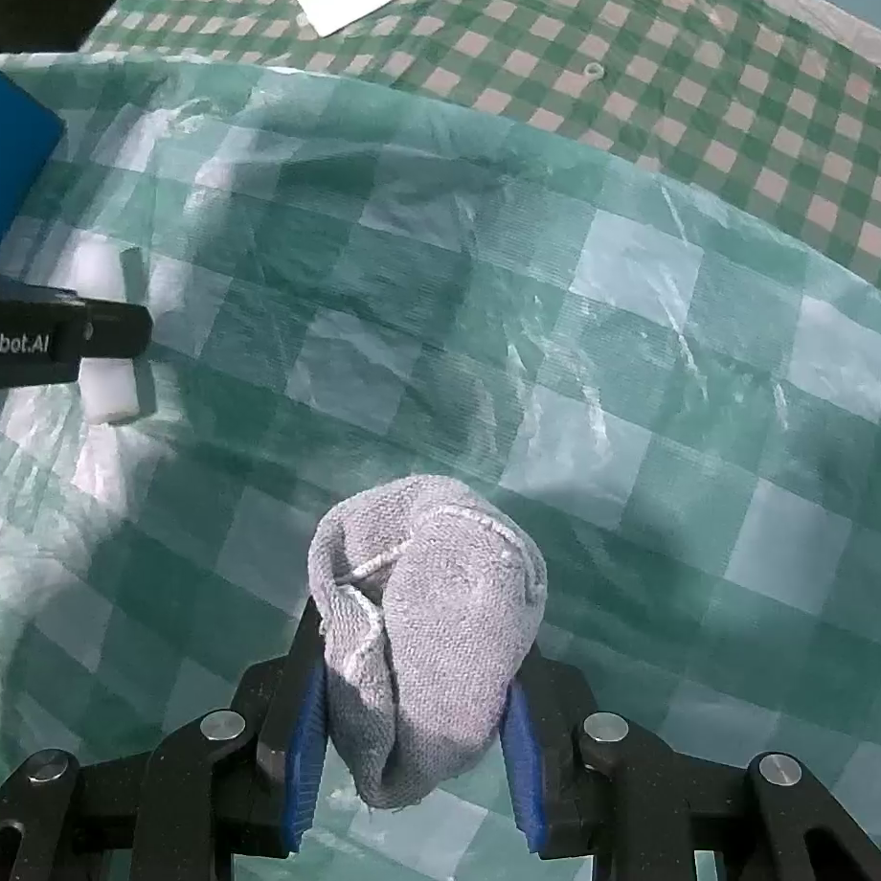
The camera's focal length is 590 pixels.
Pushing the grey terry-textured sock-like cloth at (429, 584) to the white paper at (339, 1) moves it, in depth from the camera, farther
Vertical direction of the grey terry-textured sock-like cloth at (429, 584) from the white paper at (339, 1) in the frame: down
